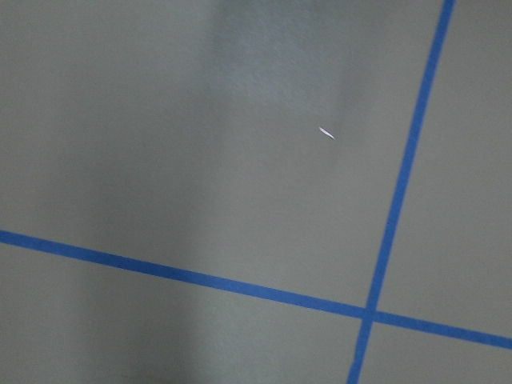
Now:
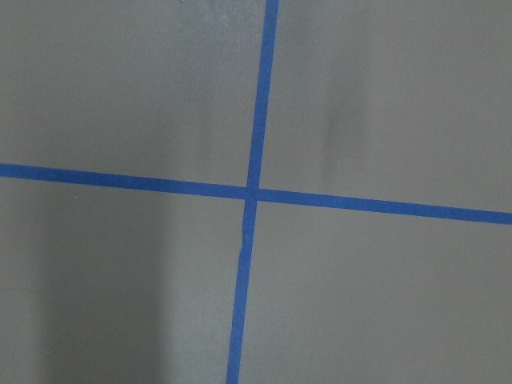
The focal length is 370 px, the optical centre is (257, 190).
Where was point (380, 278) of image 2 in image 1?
out of view
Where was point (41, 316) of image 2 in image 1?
out of view
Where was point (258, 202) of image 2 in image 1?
[374, 323]
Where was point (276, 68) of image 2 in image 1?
[405, 204]
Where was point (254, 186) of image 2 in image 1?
[371, 308]
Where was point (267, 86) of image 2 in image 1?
[396, 219]
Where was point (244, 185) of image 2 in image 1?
[363, 306]
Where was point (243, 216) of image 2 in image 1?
[359, 333]
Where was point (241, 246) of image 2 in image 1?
[353, 360]
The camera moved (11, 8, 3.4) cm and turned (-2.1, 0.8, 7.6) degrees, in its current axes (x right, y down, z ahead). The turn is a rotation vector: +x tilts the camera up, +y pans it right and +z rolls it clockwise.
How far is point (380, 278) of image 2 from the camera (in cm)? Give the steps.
In image 1: out of view, so can't triangulate
Depth by eye: about 30.9 cm
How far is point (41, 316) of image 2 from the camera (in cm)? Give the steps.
In image 1: out of view, so can't triangulate
Depth by eye: about 28.5 cm
